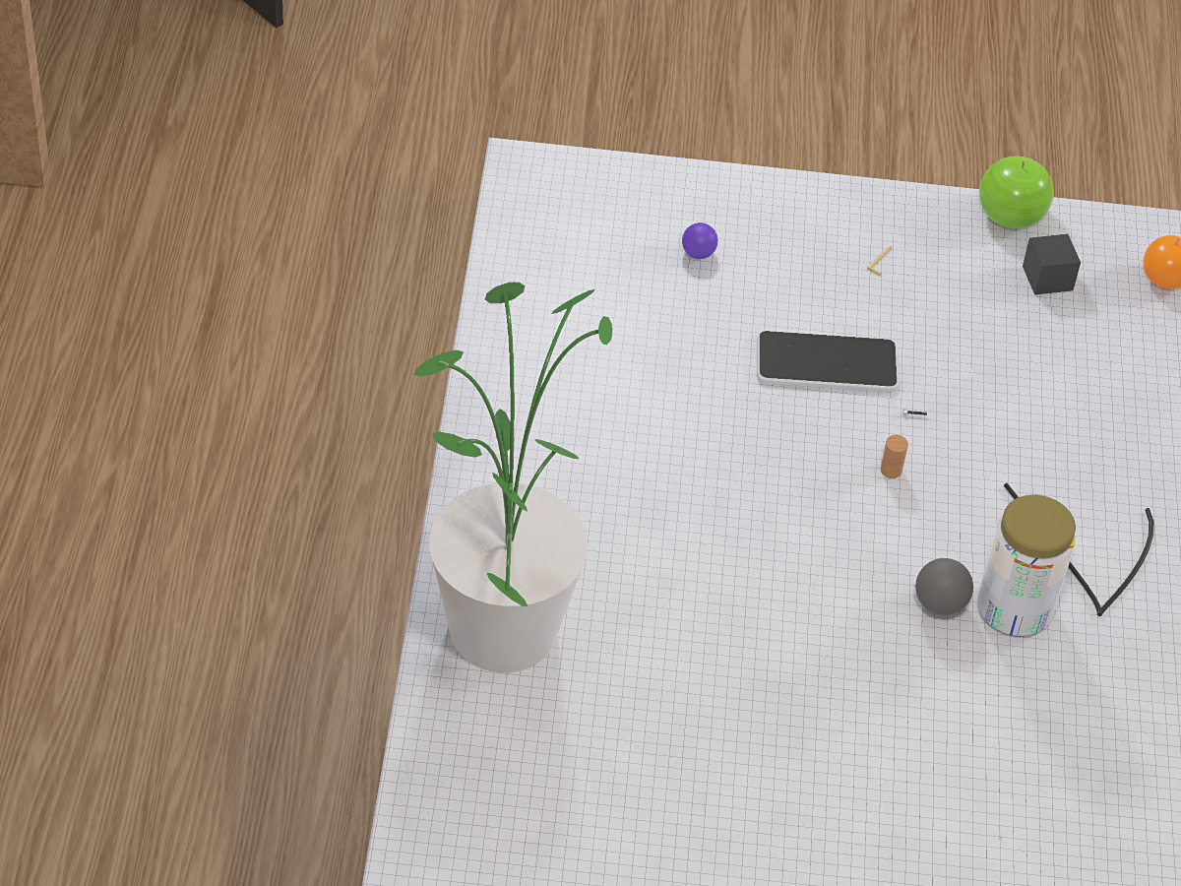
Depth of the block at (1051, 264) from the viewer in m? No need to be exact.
3.0 metres

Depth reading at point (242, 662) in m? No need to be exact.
3.5 metres

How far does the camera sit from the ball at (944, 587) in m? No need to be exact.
2.7 metres

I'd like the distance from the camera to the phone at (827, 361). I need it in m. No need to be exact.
2.9 metres

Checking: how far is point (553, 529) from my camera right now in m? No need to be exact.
2.6 metres

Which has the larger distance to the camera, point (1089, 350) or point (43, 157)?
point (43, 157)

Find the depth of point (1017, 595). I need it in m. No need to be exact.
2.6 metres

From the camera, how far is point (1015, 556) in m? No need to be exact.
2.6 metres

